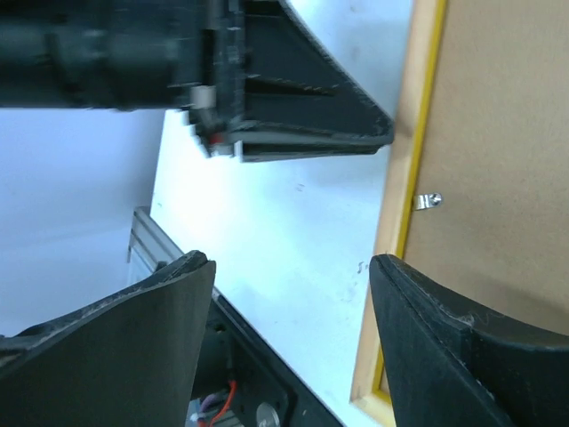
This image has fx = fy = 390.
From the fingertips, how far forward (along the gripper axis) is the small clip seen at (428, 202)?
Answer: Roughly 6.5 cm.
The small clip seen at (428, 202), relative to the gripper: left side or right side?
Answer: Right.
